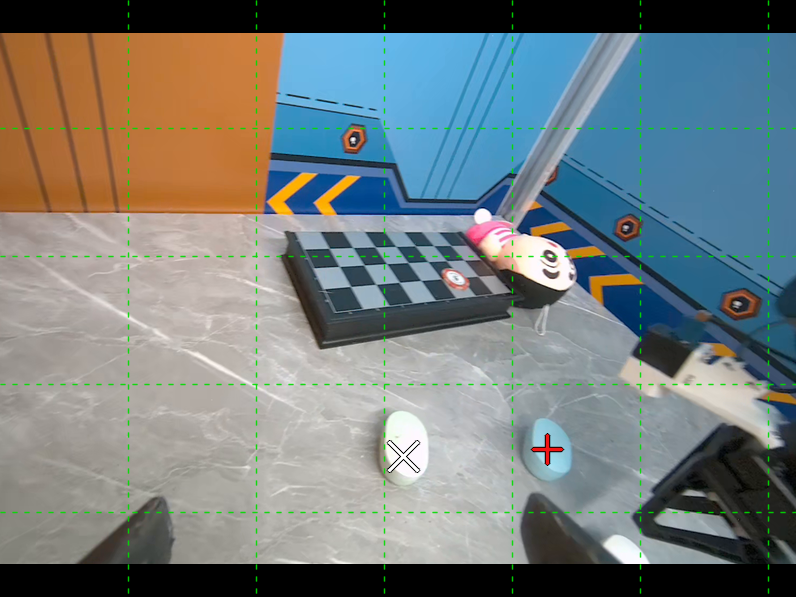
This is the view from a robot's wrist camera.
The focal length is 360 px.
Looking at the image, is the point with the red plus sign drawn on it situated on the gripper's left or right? right
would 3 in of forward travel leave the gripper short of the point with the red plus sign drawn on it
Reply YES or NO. YES
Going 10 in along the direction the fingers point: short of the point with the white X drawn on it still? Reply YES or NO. NO
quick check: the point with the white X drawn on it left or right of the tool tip right
